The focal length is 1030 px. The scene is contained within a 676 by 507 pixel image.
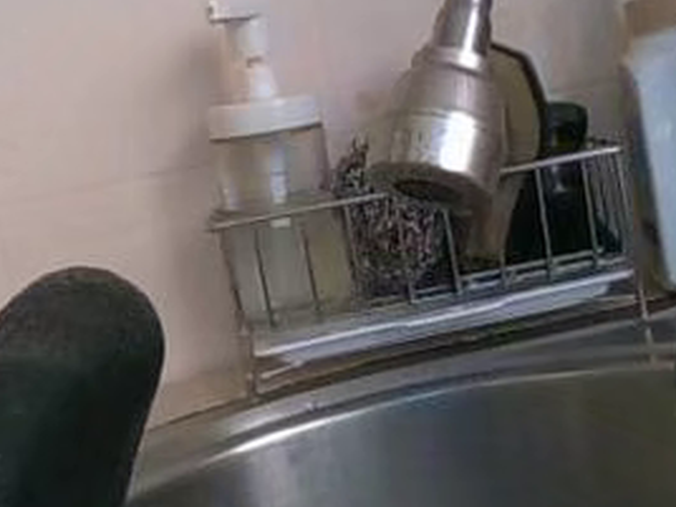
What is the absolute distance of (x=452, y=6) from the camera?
310mm

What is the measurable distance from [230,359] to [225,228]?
8.2 centimetres

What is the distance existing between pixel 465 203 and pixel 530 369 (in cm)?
17.3

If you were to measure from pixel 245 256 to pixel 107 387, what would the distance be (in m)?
0.41

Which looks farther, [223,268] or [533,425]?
[223,268]

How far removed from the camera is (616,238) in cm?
49.3

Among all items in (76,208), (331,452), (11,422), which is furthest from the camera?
(76,208)

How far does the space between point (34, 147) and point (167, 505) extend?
0.685 ft

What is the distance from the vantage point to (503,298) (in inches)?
18.82

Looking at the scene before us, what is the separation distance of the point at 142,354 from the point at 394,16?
0.45m

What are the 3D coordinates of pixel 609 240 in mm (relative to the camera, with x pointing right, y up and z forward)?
(130, 6, 492)

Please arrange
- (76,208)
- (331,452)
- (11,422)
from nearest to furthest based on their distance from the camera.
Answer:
1. (11,422)
2. (331,452)
3. (76,208)

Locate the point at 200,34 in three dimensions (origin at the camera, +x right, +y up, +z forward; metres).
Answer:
(-0.070, 0.112, 0.521)

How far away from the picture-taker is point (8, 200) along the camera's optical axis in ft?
1.72

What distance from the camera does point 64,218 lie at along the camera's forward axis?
20.81 inches

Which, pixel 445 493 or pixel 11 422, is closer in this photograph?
pixel 11 422

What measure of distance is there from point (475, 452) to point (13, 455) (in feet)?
1.30

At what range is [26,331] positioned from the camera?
3.40 inches

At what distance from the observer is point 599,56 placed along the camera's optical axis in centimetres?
53.2

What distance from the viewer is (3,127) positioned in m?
0.52

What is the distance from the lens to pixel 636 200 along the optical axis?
0.51m

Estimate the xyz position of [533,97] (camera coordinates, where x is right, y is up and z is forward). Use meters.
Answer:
(0.087, 0.070, 0.456)
